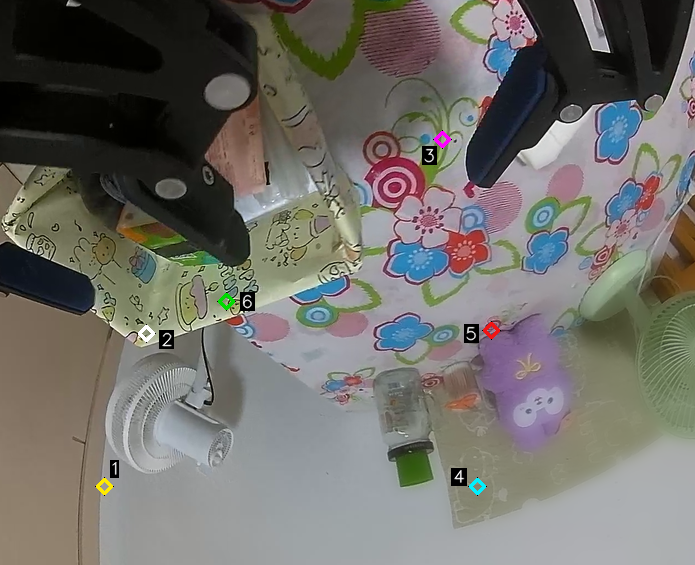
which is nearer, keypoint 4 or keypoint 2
Keypoint 2
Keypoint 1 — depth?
29.9 inches
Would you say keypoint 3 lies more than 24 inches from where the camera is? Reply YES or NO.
NO
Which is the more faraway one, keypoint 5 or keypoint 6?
Keypoint 5
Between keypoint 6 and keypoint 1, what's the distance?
44.4 inches
